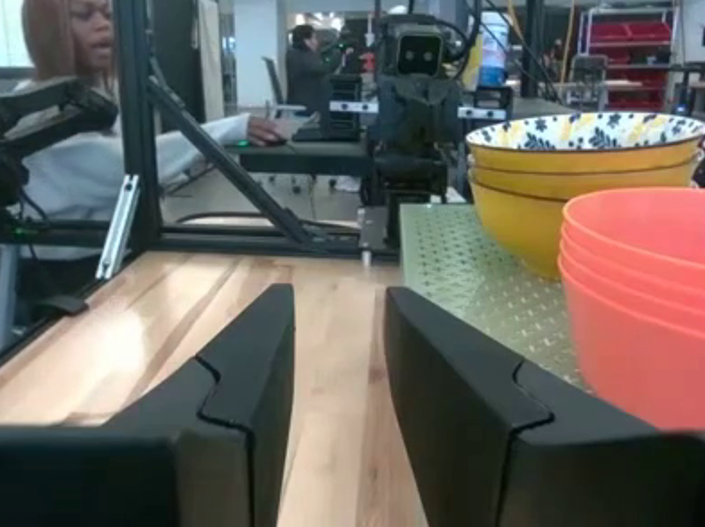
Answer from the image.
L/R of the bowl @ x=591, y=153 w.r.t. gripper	right
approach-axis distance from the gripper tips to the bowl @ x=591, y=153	16.8 centimetres
